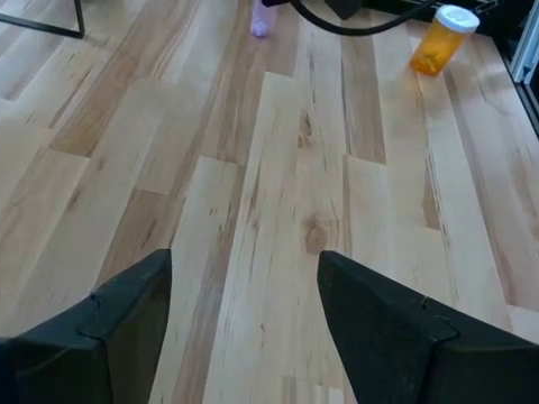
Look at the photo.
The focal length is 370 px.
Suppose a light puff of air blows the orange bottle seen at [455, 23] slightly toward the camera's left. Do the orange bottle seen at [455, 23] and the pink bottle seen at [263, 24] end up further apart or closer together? Closer together.
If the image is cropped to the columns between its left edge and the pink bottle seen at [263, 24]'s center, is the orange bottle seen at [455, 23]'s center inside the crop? No.
